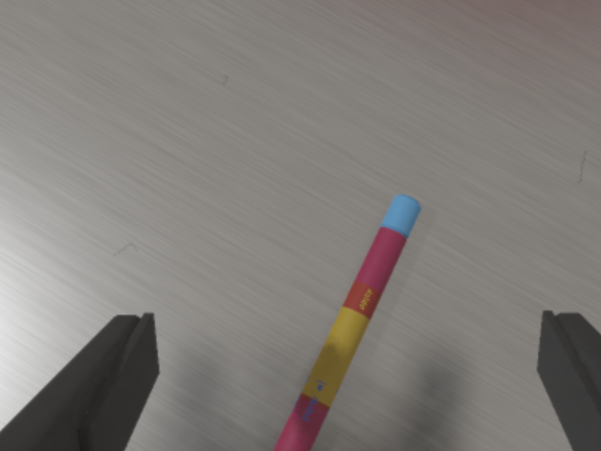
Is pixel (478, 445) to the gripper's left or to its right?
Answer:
Pixel (478, 445)? right.
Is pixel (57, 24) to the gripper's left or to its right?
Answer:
Pixel (57, 24)? left.
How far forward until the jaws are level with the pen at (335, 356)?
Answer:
3.3 centimetres from the fingertips.
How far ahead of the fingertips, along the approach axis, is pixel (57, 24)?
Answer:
9.8 centimetres or so.
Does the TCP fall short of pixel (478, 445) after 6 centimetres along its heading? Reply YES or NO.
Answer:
NO
